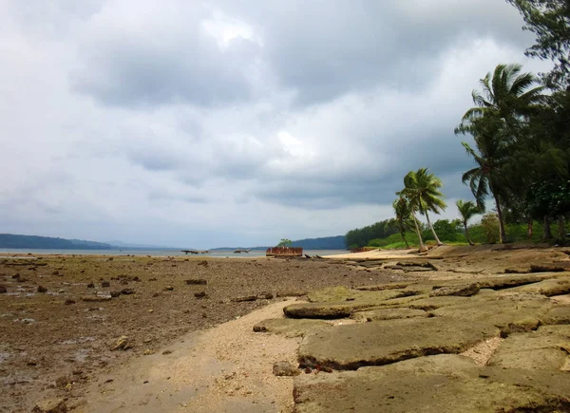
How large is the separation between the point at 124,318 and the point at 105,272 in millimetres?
14724

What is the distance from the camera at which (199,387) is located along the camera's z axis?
4559 millimetres

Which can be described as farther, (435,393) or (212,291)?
(212,291)

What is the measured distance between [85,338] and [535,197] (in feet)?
91.1

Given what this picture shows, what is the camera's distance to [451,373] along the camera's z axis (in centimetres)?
357

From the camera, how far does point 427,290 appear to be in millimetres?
8914

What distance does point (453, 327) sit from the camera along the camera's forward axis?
509 cm

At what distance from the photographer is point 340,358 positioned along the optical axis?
4320 mm

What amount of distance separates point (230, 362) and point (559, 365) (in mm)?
4033

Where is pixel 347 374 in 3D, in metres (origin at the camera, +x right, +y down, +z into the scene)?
(0.66, 1.77, 3.81)

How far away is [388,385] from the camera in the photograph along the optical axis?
338cm

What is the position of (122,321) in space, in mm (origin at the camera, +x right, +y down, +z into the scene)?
(-4026, 2841, 8922)

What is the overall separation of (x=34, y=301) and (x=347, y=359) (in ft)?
37.9

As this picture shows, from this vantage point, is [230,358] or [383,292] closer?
[230,358]

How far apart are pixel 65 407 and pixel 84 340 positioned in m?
3.49

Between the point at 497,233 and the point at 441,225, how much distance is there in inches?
891

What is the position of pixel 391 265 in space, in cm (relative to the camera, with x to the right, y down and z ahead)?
(807, 445, 2727)

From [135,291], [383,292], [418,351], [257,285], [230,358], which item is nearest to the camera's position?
[418,351]

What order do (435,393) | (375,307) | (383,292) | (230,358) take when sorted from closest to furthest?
(435,393) → (230,358) → (375,307) → (383,292)

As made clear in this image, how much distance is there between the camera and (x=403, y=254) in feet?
143

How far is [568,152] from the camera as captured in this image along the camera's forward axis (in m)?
21.0

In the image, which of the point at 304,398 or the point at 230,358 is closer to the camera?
the point at 304,398

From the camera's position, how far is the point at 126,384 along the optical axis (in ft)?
16.0
